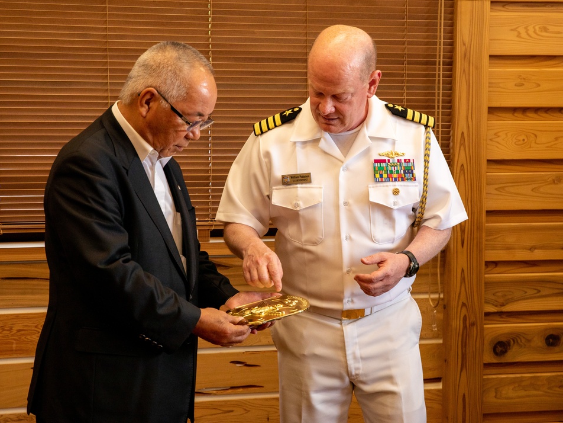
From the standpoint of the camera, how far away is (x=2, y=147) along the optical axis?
93.4 inches

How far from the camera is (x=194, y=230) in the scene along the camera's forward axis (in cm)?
172

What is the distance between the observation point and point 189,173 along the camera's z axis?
2506mm

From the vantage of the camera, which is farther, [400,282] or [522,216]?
[522,216]

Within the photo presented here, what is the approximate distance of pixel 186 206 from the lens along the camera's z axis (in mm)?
1715

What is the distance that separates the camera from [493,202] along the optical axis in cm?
262

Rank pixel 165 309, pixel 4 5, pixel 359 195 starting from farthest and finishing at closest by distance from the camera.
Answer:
pixel 4 5, pixel 359 195, pixel 165 309

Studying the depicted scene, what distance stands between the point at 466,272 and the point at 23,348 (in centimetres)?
205

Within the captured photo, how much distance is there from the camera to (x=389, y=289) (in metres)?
1.70

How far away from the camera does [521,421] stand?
2.75 metres

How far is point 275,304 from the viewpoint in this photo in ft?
5.46

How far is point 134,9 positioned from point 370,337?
5.57 ft

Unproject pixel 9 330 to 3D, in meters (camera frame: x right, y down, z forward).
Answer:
(-1.21, 0.53, 2.44)

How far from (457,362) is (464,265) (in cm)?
47

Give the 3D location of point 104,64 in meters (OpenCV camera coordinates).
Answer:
(-0.77, -0.64, 2.40)

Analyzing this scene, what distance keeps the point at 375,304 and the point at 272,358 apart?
0.97 m

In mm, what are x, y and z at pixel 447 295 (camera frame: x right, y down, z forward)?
(792, 403, 2646)

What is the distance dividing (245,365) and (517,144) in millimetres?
1651

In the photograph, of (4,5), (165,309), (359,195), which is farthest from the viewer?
(4,5)

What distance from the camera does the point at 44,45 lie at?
2.34 m

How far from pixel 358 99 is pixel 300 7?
96 centimetres

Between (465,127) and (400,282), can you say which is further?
(465,127)

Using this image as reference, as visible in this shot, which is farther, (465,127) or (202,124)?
(465,127)
